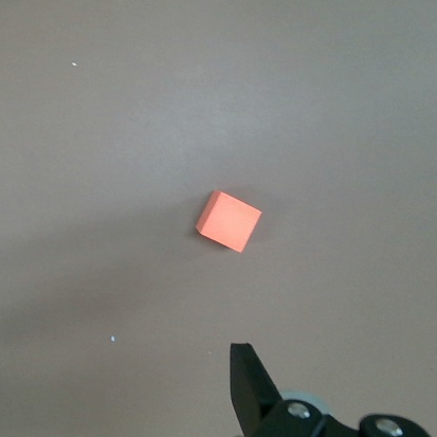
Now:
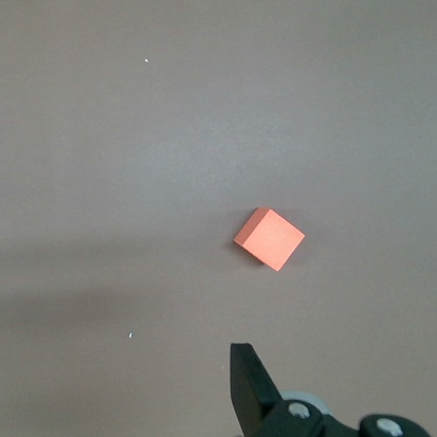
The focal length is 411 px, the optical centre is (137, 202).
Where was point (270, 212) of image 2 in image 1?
[222, 195]
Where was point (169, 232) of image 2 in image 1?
[131, 231]
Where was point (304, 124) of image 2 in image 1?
[244, 97]
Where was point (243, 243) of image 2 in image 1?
[202, 231]
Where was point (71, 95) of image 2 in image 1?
[7, 114]
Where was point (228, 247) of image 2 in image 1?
[190, 235]
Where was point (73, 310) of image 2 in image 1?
[53, 324]
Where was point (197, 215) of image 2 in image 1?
[155, 209]
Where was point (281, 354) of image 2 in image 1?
[264, 329]
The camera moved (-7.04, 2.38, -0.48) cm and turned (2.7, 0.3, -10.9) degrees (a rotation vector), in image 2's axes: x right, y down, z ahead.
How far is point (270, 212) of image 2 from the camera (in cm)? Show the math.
Same point in image 1: (222, 195)
Lens distortion: small
Without the rotation = (222, 195) rotated by (-2.7, -0.3, 10.9) degrees = (218, 230)
Shift in x = 218 - 270 = -52 px
Pixels from centre = 218 - 137 = 81 px
Depth = (focal length * move right - pixels from centre * move ahead) / shift = (411 * (-7.04) - 81 * (-0.48)) / (-52) = (-2893.44 - (-38.88)) / (-52) = -2854.56 / (-52) = 54.9 cm
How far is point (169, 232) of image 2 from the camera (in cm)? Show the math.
Same point in image 1: (131, 231)
Lens distortion: small
Without the rotation = (131, 231) rotated by (-2.7, -0.3, 10.9) degrees = (122, 249)
Shift in x = 122 - 169 = -47 px
Pixels from centre = 122 - 137 = -15 px
Depth = (focal length * move right - pixels from centre * move ahead) / shift = (411 * (-7.04) - (-15) * (-0.48)) / (-47) = (-2893.44 - 7.2) / (-47) = -2900.64 / (-47) = 61.7 cm
